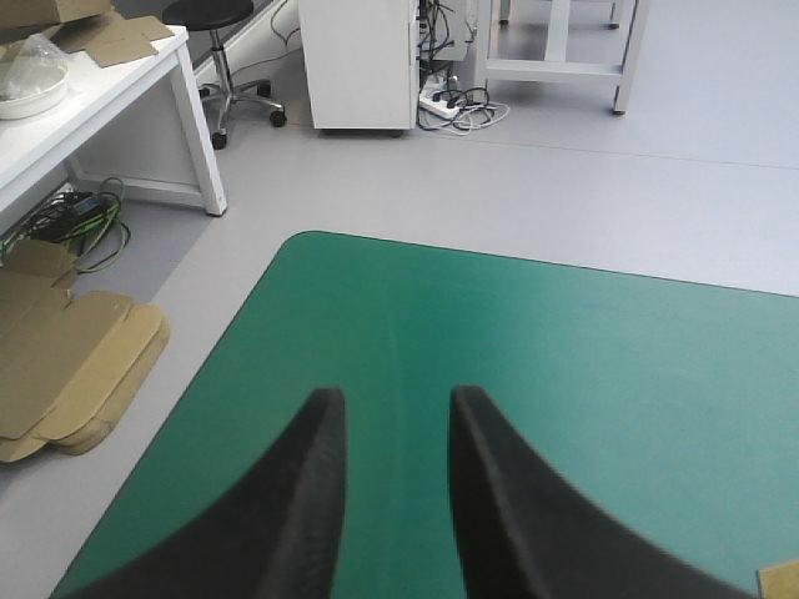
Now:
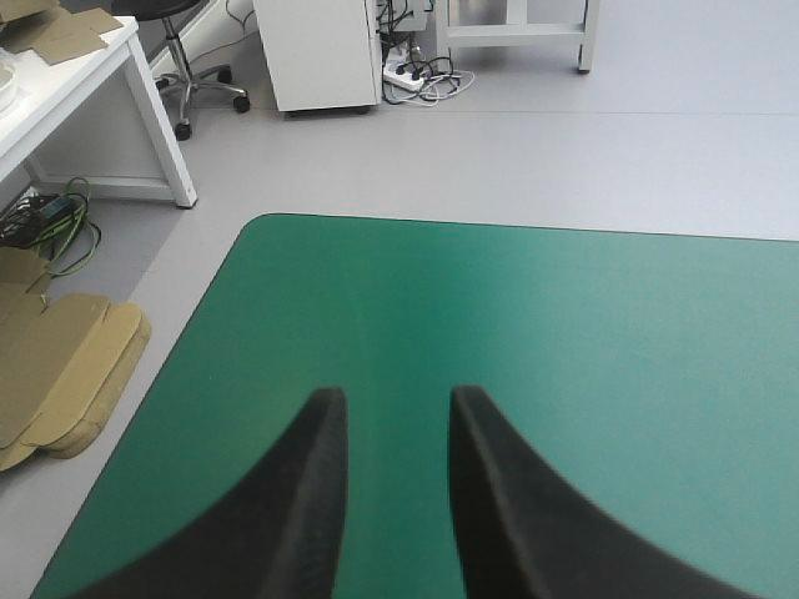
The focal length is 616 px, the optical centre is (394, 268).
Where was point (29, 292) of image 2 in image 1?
[54, 286]
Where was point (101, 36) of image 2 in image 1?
[152, 43]
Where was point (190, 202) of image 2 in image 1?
[219, 211]
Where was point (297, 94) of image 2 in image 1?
[334, 113]
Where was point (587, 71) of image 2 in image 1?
[622, 113]
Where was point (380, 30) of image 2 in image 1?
[420, 57]
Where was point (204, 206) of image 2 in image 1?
[232, 215]
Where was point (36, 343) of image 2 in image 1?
[58, 337]
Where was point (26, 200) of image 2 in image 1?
[61, 195]
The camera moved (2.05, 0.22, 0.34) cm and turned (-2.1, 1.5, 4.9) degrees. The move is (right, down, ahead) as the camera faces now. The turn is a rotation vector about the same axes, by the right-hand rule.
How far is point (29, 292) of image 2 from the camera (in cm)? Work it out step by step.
In image 1: (54, 286)
Lens distortion: small
Corrected for the turn = (54, 286) rotated by (2.1, -1.5, -4.9) degrees = (35, 294)
Shift in x = 35 - 29 = 6 px, too small to triangulate
Depth by eye ≈ 187.1 cm
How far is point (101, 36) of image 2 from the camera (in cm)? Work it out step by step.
In image 1: (152, 43)
Lens distortion: small
Corrected for the turn = (152, 43) rotated by (2.1, -1.5, -4.9) degrees = (110, 37)
Shift in x = 110 - 101 = 9 px, too small to triangulate
Depth by eye ≈ 172.2 cm
